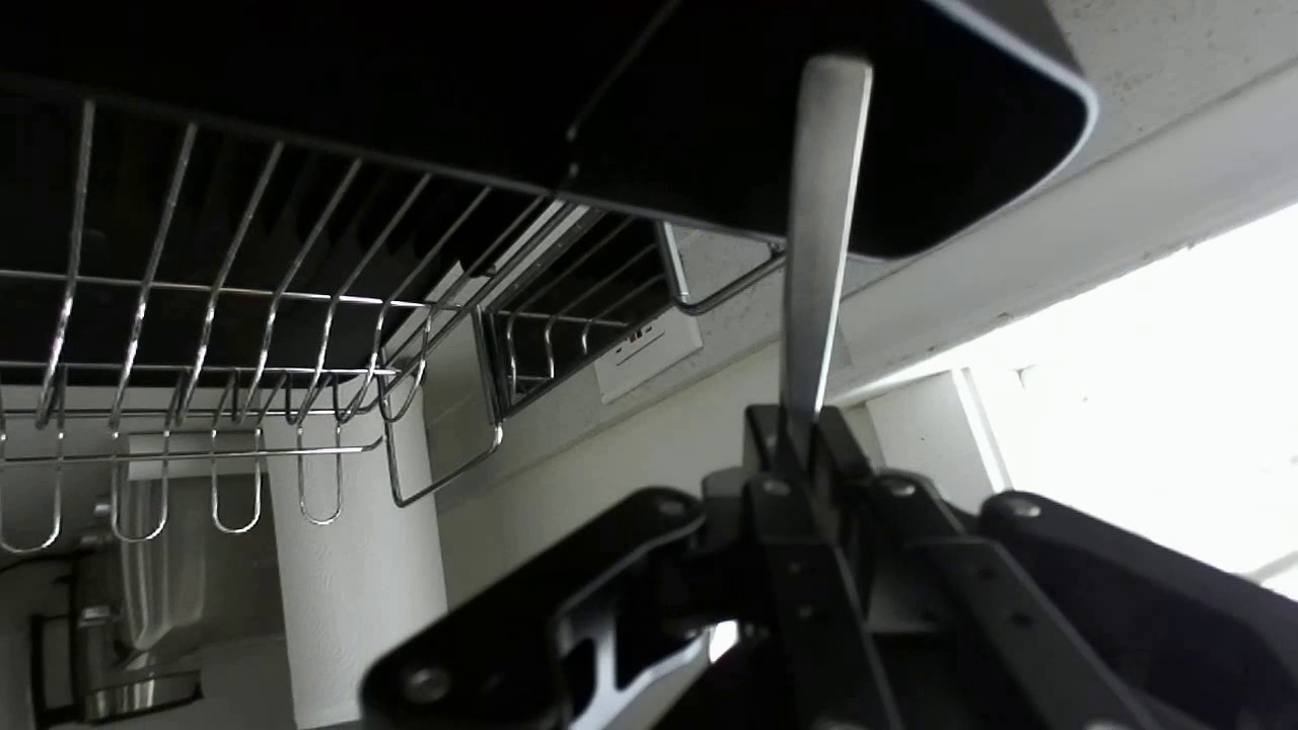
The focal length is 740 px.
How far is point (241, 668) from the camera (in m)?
1.029
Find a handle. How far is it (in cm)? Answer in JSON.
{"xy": [823, 192], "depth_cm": 13.2}
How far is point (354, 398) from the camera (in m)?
0.478
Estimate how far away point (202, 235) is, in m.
0.288
